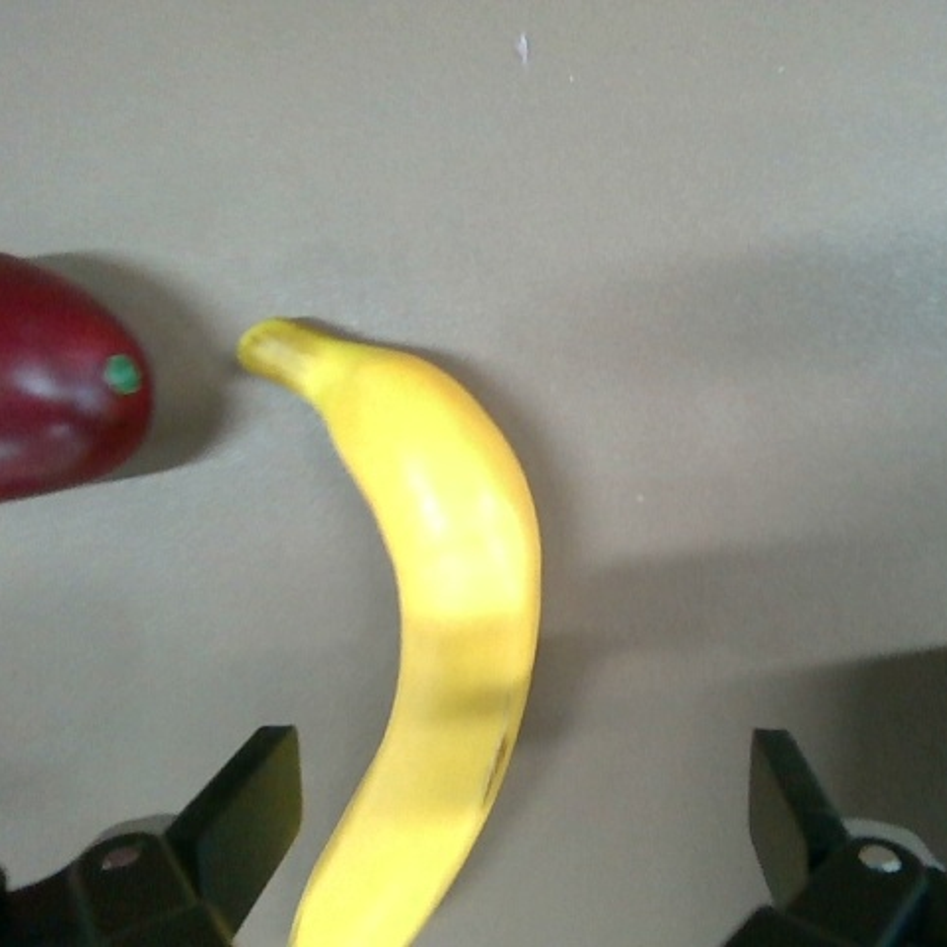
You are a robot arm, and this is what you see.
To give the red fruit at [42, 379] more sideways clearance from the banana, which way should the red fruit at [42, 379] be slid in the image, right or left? Left.
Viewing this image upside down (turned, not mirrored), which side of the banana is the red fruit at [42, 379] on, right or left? Right.
